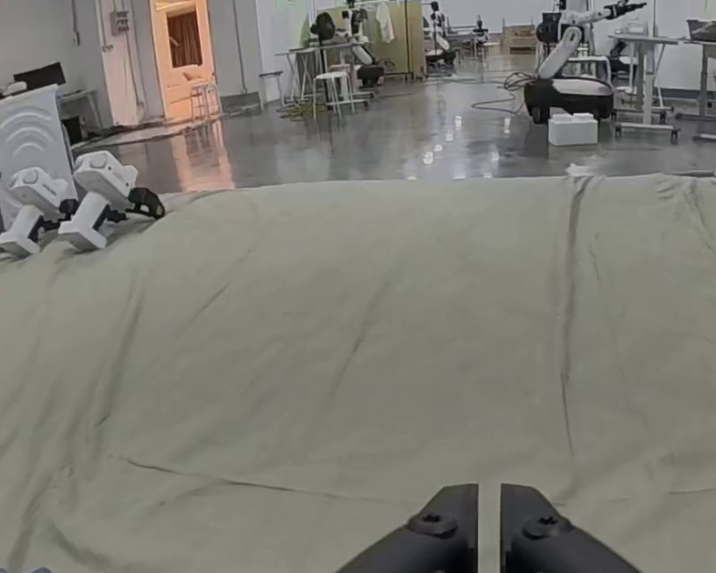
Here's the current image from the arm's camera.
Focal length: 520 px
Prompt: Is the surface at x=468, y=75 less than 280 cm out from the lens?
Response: no

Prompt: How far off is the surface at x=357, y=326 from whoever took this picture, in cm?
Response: 55.4

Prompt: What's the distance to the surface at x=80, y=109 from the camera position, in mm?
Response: 6706

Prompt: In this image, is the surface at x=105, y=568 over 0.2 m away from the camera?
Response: yes

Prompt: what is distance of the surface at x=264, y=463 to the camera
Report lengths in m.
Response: 0.389

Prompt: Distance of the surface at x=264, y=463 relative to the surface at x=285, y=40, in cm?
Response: 736.9

